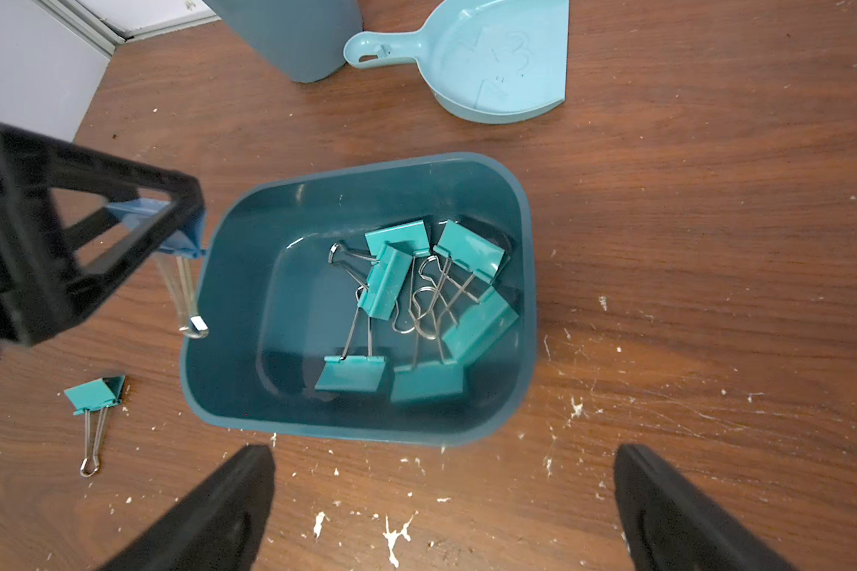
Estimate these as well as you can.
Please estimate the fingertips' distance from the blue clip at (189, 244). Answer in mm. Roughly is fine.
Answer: 168 millimetres
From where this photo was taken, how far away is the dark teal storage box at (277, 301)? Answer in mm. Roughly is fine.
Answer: 332 millimetres
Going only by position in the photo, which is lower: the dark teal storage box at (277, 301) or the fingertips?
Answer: The fingertips
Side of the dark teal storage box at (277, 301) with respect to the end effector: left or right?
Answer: Left
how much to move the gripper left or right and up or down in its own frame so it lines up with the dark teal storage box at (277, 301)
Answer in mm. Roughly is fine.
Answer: Left by 132 millimetres; down by 95 millimetres
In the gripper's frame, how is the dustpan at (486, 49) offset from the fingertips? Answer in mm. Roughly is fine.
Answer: Right by 58 millimetres; up by 94 millimetres; forward by 333 millimetres
